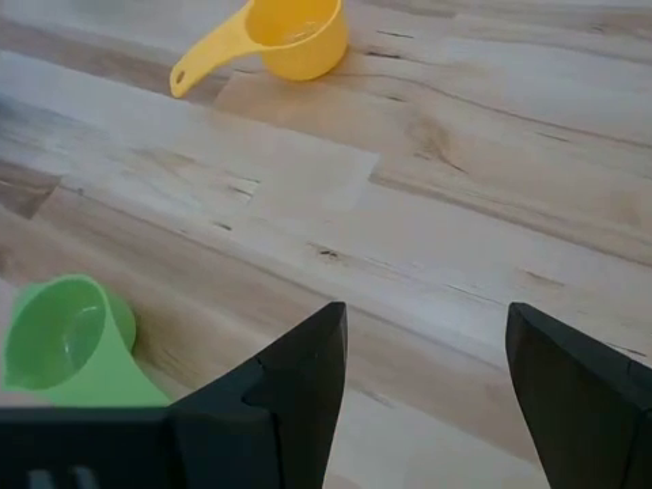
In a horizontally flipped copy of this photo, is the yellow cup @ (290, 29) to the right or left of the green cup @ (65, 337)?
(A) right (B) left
B
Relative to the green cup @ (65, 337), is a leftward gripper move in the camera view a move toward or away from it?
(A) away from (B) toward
B
